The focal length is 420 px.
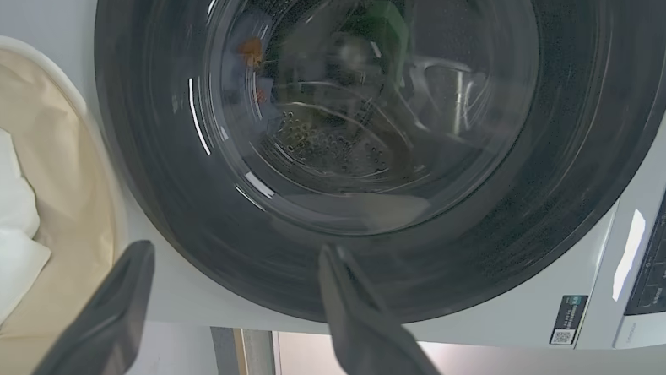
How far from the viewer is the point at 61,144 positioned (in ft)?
1.38

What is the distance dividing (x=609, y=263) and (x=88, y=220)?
1.805 ft

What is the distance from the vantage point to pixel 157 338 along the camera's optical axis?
996mm

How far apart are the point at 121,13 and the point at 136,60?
0.04m

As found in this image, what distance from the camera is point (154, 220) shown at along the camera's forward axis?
1.411 ft

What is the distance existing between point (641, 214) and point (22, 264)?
0.63 m

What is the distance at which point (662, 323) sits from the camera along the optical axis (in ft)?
1.54

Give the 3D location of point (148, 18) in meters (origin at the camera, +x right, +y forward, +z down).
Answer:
(-0.167, 0.362, -0.156)

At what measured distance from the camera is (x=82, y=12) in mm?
383

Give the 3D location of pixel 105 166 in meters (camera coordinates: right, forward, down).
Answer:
(-0.260, 0.442, -0.025)

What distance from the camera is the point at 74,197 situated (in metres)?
0.44

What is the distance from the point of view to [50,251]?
426 mm

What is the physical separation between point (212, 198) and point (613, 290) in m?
0.42

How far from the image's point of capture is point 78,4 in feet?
1.25

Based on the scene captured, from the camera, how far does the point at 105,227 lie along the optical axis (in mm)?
441

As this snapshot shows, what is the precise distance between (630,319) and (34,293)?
619mm

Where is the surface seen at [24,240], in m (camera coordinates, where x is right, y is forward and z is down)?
(-0.363, 0.429, 0.062)

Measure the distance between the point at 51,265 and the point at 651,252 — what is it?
2.012ft
